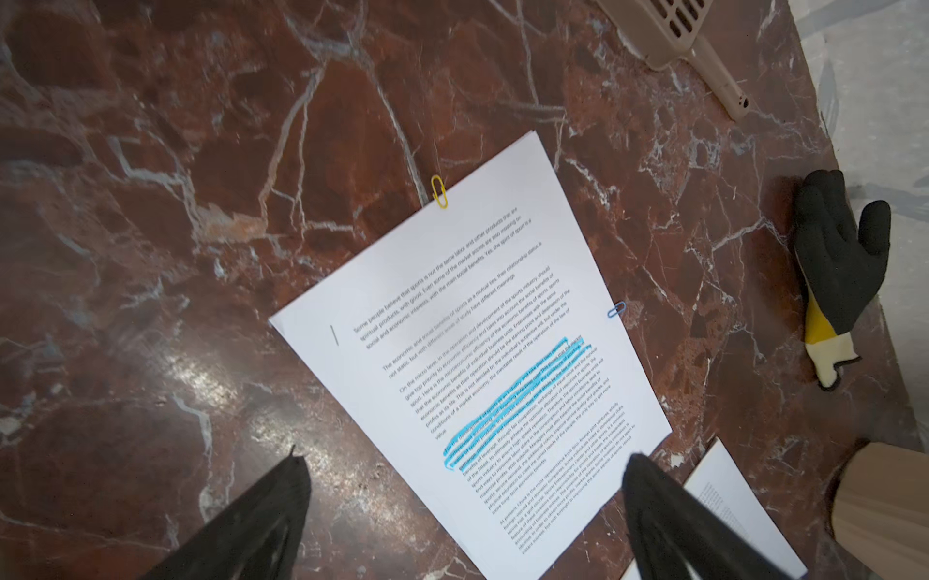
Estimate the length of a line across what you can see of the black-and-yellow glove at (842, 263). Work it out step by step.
True span ≈ 22.6 cm
Opposite edges: (842, 173), (842, 364)
Span in pixels = 364 - 173 = 191 px
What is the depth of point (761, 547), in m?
0.409
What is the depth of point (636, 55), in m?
0.262
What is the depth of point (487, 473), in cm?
25.5
